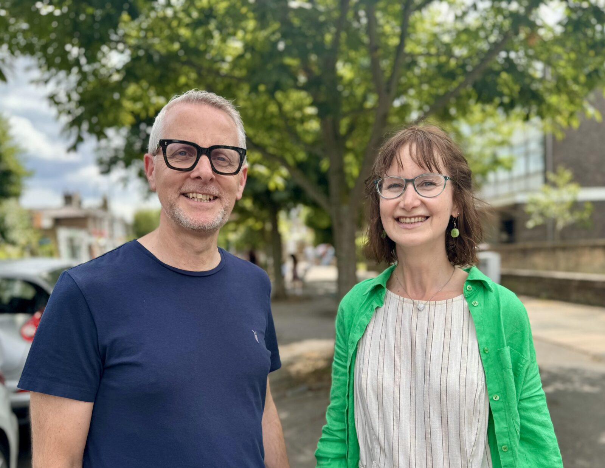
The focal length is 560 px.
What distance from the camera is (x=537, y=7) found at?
586cm

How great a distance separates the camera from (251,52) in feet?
22.0

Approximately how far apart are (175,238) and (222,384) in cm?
53

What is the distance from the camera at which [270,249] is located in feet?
85.9

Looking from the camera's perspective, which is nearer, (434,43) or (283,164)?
(283,164)

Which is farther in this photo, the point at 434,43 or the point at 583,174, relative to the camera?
the point at 583,174

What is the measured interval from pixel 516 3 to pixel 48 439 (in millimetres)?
7300

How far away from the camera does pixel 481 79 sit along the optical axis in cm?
724

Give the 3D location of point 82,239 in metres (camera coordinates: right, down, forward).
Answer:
(-25.76, 0.66, 65.62)

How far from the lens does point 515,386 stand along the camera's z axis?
188cm

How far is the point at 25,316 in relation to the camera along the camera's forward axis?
18.8ft

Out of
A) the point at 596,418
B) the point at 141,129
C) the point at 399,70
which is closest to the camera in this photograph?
the point at 596,418

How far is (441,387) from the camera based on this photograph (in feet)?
6.14

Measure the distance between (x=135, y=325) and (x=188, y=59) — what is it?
6.05 m

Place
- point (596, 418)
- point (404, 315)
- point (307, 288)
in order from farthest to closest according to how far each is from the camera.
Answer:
point (307, 288) → point (596, 418) → point (404, 315)

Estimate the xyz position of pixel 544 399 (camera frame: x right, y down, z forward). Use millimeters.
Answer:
(842, 576, 1947)

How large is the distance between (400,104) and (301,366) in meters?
4.72

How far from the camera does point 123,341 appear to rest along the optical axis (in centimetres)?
171

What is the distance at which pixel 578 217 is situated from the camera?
2536 cm

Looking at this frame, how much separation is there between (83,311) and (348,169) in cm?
1020

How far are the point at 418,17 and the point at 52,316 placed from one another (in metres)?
8.88

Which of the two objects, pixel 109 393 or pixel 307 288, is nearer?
pixel 109 393

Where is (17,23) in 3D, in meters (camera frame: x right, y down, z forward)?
(-3.30, -2.44, 6.48)
